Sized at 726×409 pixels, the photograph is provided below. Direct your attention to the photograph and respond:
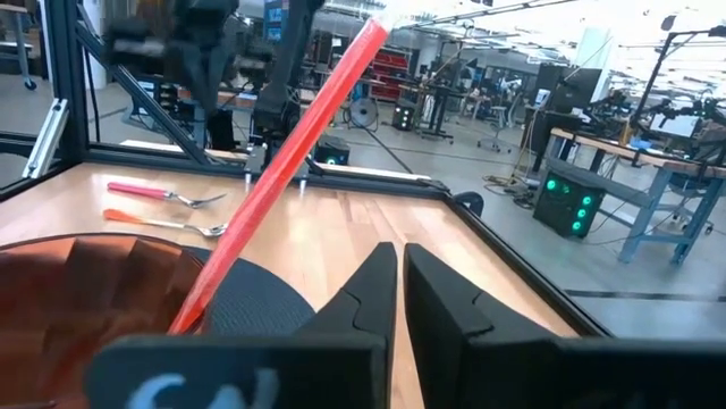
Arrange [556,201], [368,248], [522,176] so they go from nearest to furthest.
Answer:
1. [368,248]
2. [556,201]
3. [522,176]

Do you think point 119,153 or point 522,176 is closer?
point 119,153

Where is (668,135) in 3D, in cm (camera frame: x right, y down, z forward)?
(244.7, -54.2, 288.8)

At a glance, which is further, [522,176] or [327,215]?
[522,176]

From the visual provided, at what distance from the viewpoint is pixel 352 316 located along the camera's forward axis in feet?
0.207

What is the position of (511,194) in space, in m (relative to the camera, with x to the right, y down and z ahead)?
(1.594, -0.097, 3.900)

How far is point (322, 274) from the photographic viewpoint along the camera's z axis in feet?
1.567

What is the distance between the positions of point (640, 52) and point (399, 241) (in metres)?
4.125

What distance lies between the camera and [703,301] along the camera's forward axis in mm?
2604

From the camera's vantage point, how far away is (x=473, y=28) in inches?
170.93

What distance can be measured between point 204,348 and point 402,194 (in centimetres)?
80.0

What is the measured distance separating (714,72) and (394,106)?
3.000 metres

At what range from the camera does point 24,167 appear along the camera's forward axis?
2.057 ft

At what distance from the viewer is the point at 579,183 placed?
310.0 centimetres

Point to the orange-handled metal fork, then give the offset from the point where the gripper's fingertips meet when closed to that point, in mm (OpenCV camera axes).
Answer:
(165, 222), offset (-300, 8, 428)

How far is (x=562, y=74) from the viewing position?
3.834 m

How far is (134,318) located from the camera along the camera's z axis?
0.160 metres

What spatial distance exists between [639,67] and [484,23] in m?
1.680

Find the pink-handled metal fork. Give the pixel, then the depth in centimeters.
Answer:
(170, 194), 61.4 centimeters
